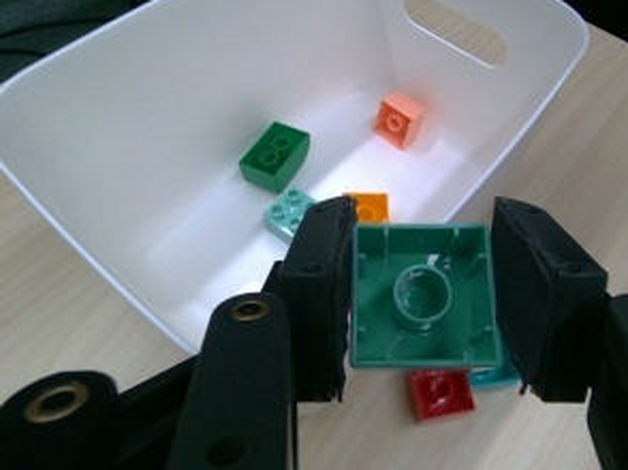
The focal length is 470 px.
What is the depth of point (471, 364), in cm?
8.5
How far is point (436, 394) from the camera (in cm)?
26.6
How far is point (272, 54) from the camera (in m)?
0.314
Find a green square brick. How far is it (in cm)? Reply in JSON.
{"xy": [272, 161], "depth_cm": 34.1}
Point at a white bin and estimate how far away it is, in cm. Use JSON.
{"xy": [285, 39], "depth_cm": 31.5}
